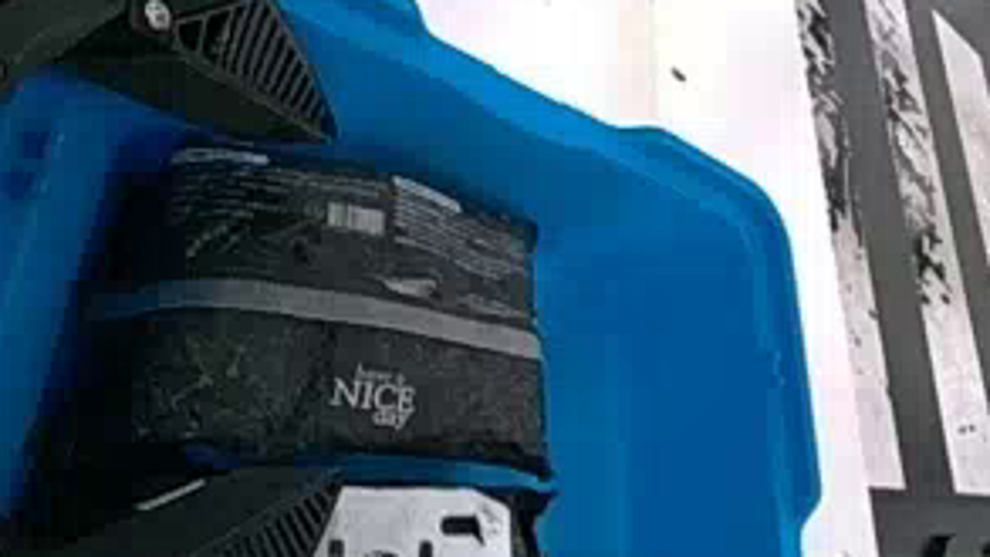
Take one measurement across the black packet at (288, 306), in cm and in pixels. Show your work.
Physical size ~ 11.7 cm
Edges: (90, 298), (535, 317)
Apparent size = sqrt((535 - 90)**2 + (317 - 298)**2) = 445 px
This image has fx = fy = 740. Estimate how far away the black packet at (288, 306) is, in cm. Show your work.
Depth = focal length * physical size / apparent size = 740 * 11.7 / 445 = 19.5 cm
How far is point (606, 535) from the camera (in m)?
0.274
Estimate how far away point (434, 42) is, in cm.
19.9
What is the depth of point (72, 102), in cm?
17.9
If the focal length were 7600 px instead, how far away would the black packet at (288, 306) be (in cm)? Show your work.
Depth = focal length * physical size / apparent size = 7600 * 11.7 / 445 = 199.8 cm
